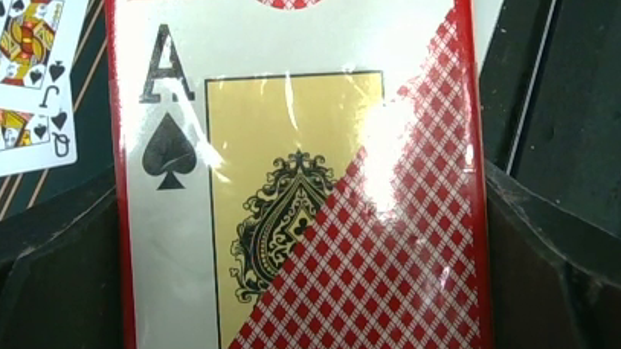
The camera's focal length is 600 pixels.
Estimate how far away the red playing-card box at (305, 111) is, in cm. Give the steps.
Real span ≈ 6.3 cm
Edge pixels: (114, 122), (477, 103)
Span in pixels = √((477 − 114)² + (122 − 103)²) = 363 px
Depth = focal length × real span ÷ span in pixels = 600 × 6.3 ÷ 363 = 10.4 cm
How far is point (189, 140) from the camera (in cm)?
10.2
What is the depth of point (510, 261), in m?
0.093
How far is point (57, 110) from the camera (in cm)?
36.0
